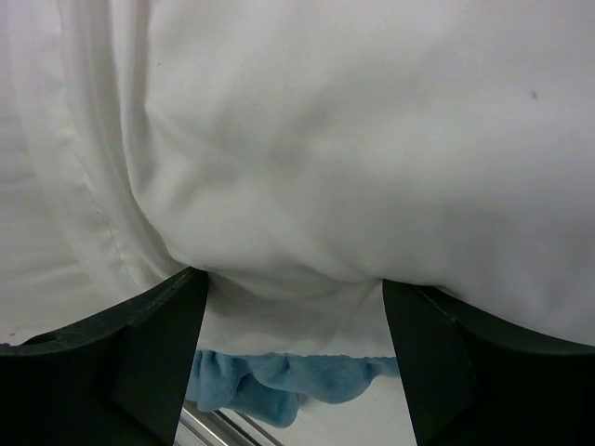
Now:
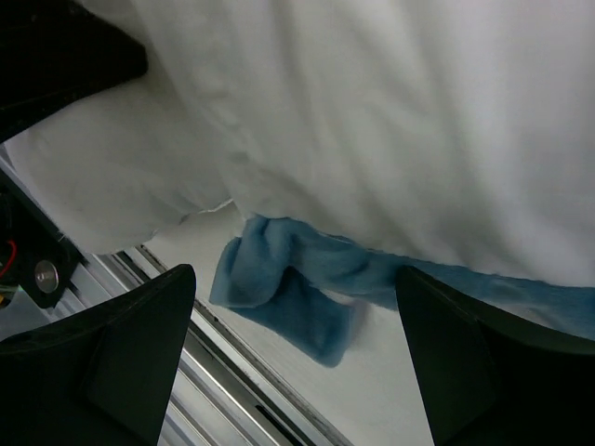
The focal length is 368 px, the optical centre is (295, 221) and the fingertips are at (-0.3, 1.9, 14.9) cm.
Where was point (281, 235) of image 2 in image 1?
[225, 360]
